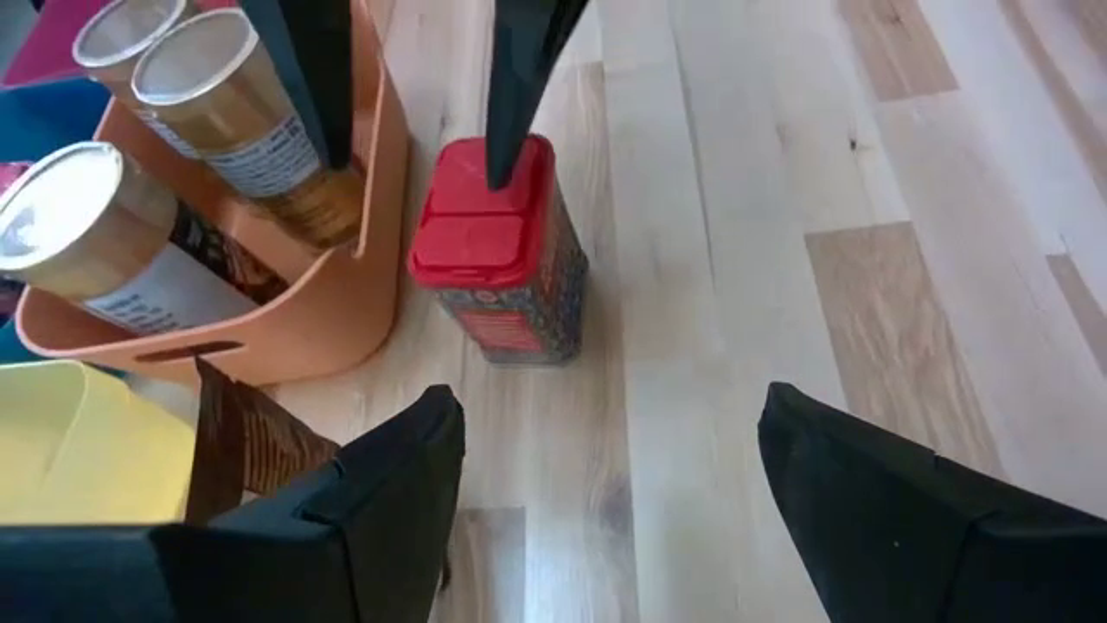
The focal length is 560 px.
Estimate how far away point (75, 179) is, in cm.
21.0
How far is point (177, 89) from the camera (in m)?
0.23
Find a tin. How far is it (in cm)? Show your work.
Position in the image: (106, 243)
Opposite edges: (89, 311), (176, 199)
Apparent span = √((176 − 89)² + (311 − 199)²) = 142 px
Physical span ≈ 5.4 cm
Depth = focal length × physical span ÷ apparent span = 560 × 5.4 ÷ 142 = 21.3 cm
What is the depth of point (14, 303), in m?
0.28
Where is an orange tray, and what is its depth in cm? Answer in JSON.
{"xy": [305, 336], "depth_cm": 23.4}
